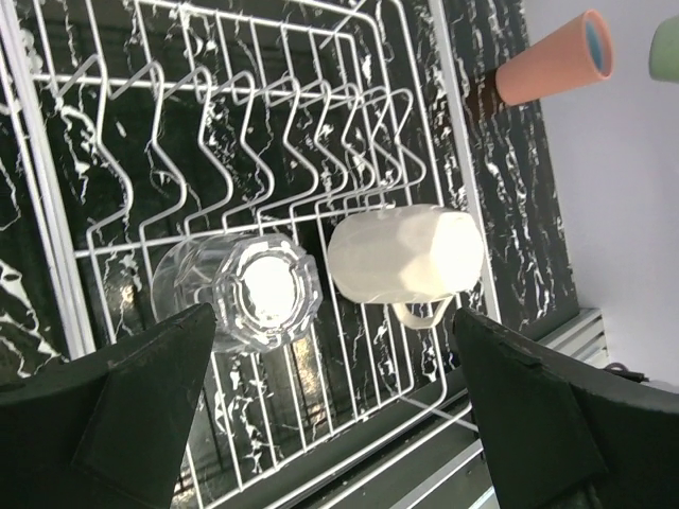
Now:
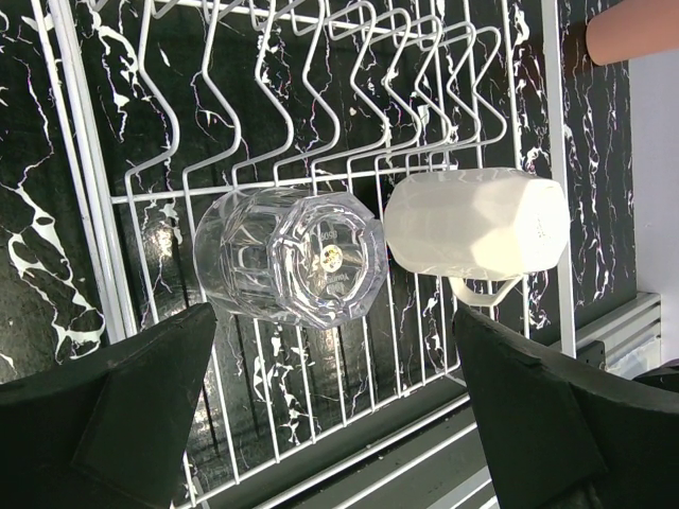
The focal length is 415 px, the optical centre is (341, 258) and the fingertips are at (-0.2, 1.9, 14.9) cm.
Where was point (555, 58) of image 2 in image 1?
[457, 110]
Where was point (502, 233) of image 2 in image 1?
[423, 260]
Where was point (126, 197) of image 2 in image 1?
[88, 251]
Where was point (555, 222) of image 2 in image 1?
[468, 247]
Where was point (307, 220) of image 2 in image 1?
[246, 258]
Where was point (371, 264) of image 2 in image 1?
[307, 293]
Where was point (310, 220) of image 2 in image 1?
[249, 258]
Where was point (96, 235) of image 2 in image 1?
[61, 285]
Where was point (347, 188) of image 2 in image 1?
[292, 231]
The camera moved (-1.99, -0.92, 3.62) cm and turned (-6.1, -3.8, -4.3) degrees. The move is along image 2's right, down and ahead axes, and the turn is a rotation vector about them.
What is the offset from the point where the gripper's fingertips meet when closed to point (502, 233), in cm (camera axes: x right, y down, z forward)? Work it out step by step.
Same point in image 1: (423, 260)
Lens distortion: small
Without the rotation = (423, 260) rotated by (6.1, 3.8, 4.3) degrees = (454, 223)
Parallax in x = 454 - 502 = -48 px
Pixels from centre = 454 - 341 = 113 px
Depth = (focal length · move right - pixels from centre · move ahead) / parallax = (415 · (-1.99) - 113 · 3.62) / (-48) = (-825.85 - 409.06) / (-48) = -1234.91 / (-48) = 25.7 cm
Right of the camera = (x - centre x) · depth / focal length = (502 - 341) · 25.7 / 415 = 10.0 cm
Down from the camera = (y - centre y) · depth / focal length = (233 - 258) · 25.7 / 415 = -1.5 cm
From the fingertips = (right, down, depth) - fingertips = (10.0, -1.5, 25.7) - (-0.2, 1.9, 14.9) = (10.2, -3.4, 10.8) cm
Between the fingers? no
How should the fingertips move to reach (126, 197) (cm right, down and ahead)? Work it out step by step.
Same point in image 1: (88, 251)
Lens distortion: small
Without the rotation = (88, 251) rotated by (6.1, 3.8, 4.3) degrees = (125, 190)
Parallax in y = 190 - 197 = -7 px, too small to triangulate
Depth by eye ≈ 22.2 cm
Right of the camera = (x - centre x) · depth / focal length = (126 - 341) · 22.2 / 415 = -11.5 cm
Down from the camera = (y - centre y) · depth / focal length = (197 - 258) · 22.2 / 415 = -3.3 cm
From the fingertips = (right, down, depth) - fingertips = (-11.5, -3.3, 22.2) - (-0.2, 1.9, 14.9) = (-11.3, -5.2, 7.3) cm
Between the fingers? no
